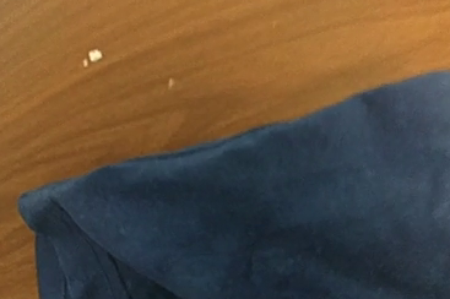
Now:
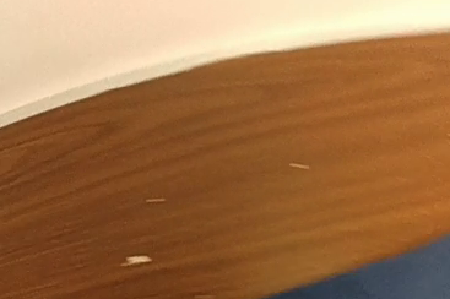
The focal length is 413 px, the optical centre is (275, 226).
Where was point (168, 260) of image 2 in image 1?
[129, 48]
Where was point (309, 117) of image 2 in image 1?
out of view
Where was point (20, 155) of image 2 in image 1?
out of view
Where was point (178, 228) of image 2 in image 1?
[143, 9]
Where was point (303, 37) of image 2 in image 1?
out of view
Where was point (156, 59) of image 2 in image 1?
out of view
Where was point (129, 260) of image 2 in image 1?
[84, 60]
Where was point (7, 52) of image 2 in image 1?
out of view
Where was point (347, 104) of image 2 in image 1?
out of view
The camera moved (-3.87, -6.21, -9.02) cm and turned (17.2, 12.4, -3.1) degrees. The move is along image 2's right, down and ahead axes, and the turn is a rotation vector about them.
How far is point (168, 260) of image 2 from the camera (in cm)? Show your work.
In image 1: (129, 48)
Lens distortion: too large to triangulate
Estimated depth: about 27.7 cm
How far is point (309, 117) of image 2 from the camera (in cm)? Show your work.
In image 1: out of view, so can't triangulate
Estimated depth: about 33.6 cm
